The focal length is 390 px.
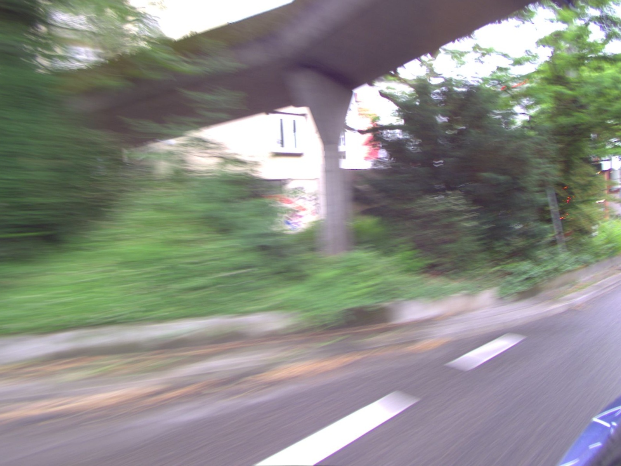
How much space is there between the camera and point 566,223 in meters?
10.9

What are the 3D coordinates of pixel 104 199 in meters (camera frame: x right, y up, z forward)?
(-3.77, 0.59, 6.89)

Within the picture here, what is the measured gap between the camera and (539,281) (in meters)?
7.81

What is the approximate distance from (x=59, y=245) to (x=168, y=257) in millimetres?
1778

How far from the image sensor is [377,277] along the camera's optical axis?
19.2ft

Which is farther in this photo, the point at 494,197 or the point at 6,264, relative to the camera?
the point at 494,197

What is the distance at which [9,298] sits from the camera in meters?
3.68

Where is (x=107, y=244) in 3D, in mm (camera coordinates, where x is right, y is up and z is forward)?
(-2683, -148, 4997)

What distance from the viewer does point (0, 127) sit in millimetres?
4292

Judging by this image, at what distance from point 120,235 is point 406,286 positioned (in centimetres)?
417

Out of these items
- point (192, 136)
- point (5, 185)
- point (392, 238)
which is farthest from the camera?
point (392, 238)

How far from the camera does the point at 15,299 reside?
397 cm

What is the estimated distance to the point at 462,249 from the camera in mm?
7923

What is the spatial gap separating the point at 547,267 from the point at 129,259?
795cm

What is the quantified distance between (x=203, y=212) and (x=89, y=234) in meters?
1.67

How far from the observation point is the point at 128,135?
1058 cm

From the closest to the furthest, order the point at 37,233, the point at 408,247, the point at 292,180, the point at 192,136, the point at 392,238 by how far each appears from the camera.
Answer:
1. the point at 37,233
2. the point at 192,136
3. the point at 408,247
4. the point at 392,238
5. the point at 292,180

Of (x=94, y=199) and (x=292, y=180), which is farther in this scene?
(x=292, y=180)

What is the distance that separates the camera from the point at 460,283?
6707 mm

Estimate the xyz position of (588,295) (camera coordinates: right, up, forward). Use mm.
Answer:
(5641, -1217, 8064)

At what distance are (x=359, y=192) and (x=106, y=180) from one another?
5676 mm

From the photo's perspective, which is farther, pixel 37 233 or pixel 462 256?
pixel 462 256

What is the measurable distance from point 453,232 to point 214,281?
18.3 ft
